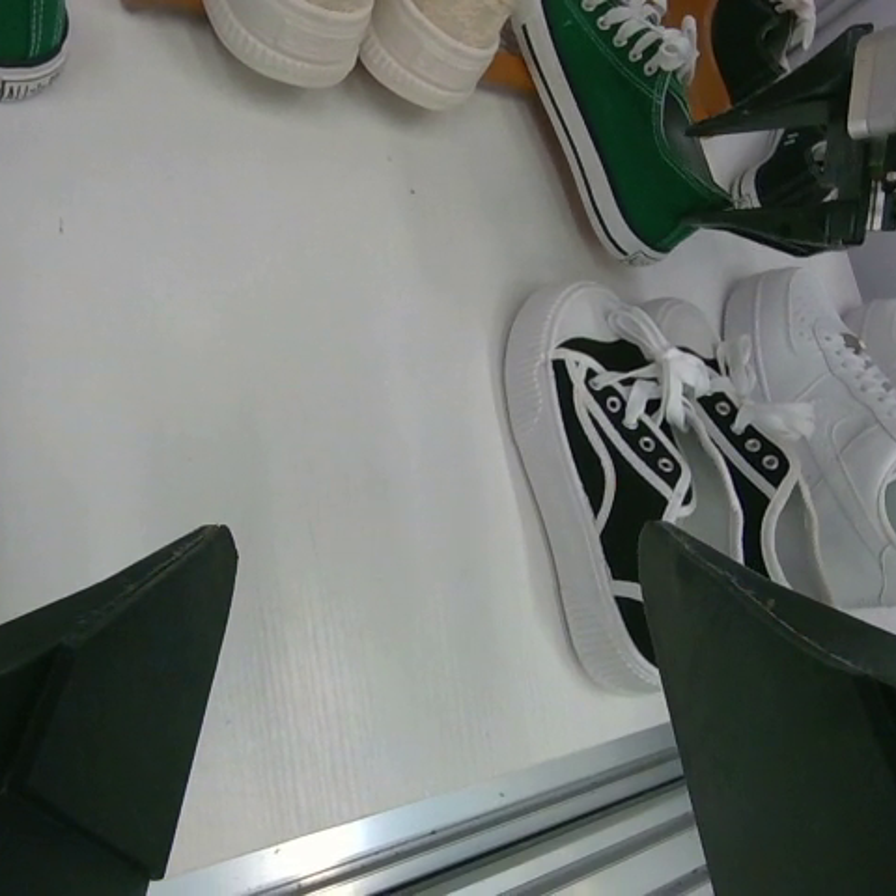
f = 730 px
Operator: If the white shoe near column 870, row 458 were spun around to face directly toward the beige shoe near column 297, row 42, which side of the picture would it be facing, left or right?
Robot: left
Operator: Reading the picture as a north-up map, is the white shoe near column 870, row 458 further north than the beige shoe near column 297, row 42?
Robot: no
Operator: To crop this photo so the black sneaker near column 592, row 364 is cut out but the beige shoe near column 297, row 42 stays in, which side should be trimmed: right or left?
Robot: right
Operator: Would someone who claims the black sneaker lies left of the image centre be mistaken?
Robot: yes
